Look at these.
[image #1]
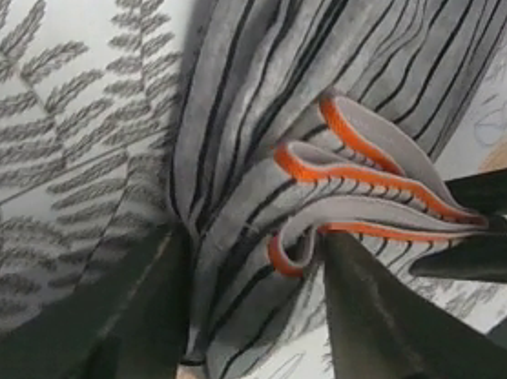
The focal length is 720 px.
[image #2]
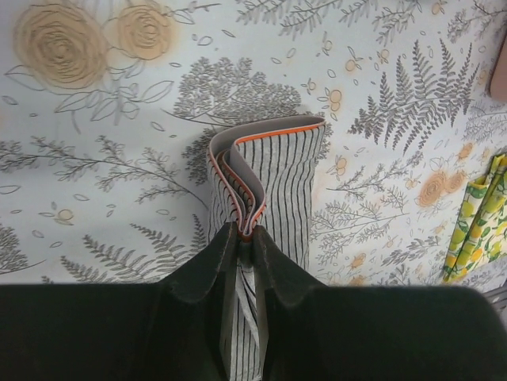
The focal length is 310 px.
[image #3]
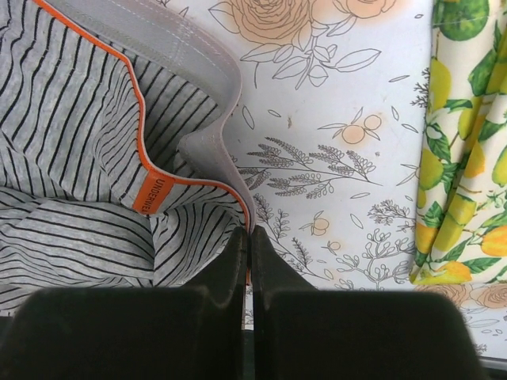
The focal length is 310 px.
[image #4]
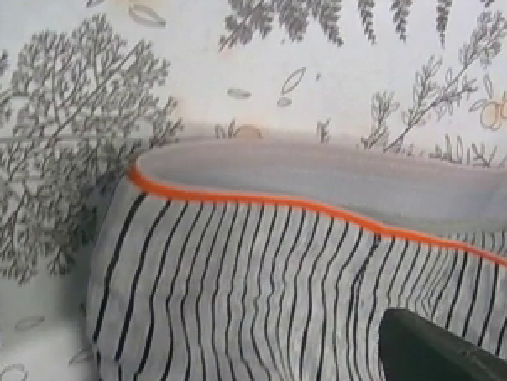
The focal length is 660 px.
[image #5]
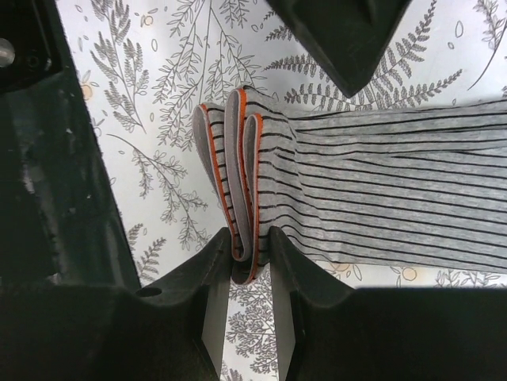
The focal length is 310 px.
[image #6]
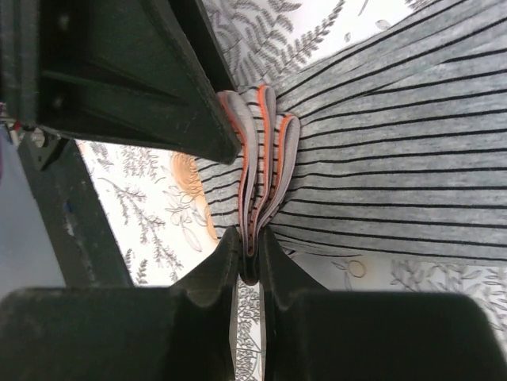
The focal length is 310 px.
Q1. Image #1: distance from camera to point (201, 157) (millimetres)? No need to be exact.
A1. approx. 138 mm

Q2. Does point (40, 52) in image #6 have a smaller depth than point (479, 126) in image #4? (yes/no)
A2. yes

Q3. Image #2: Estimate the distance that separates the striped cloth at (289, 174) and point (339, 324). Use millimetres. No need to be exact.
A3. approx. 208 mm

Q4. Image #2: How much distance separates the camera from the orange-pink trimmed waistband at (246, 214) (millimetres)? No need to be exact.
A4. approx. 154 mm

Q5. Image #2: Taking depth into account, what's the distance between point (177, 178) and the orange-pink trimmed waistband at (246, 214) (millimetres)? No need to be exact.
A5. approx. 74 mm

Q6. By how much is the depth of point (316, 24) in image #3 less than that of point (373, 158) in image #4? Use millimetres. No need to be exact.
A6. 72 mm

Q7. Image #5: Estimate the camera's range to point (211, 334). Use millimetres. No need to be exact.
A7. approx. 81 mm

